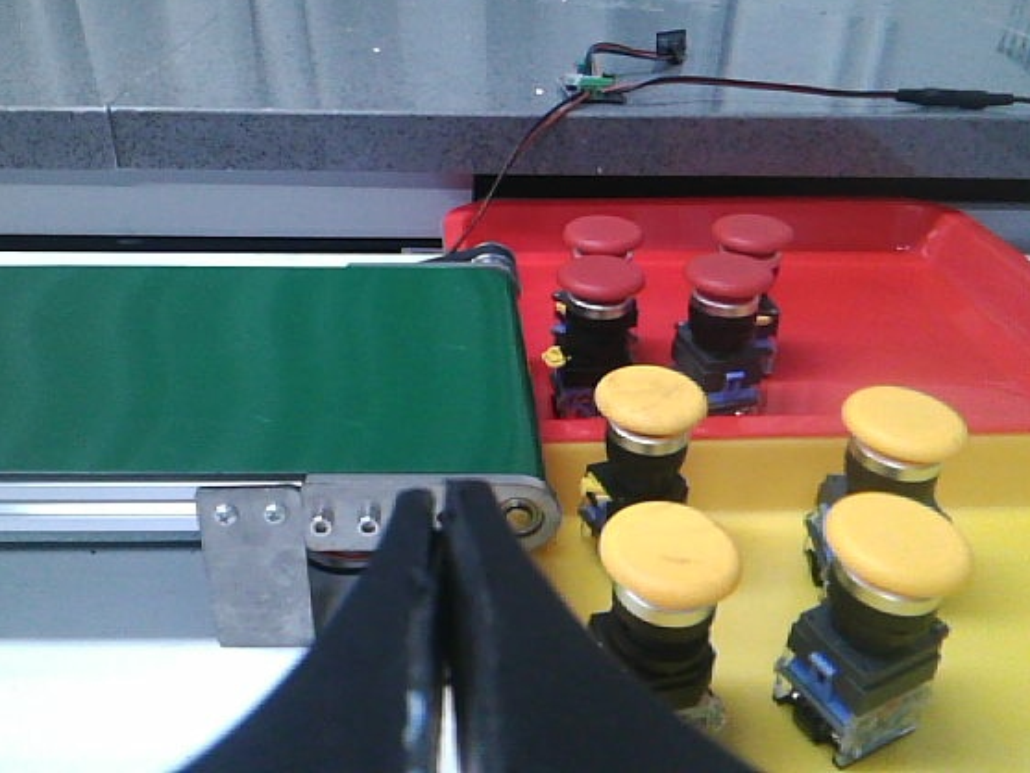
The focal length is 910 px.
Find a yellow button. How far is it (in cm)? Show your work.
Position in the image: (661, 550)
Endpoints: (612, 518), (729, 592)
Size in the image = sqrt((729 - 612)^2 + (592 - 518)^2) = 138 px
True size: about 3.7 cm
Depth = focal length * true size / size in the image = 910 * 3.7 / 138 = 24.4 cm
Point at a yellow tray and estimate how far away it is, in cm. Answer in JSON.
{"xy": [757, 485], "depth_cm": 37.4}
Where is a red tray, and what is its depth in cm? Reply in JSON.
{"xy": [895, 291], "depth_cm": 54.4}
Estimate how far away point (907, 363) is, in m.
0.48
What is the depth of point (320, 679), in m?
0.07
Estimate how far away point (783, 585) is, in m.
0.34
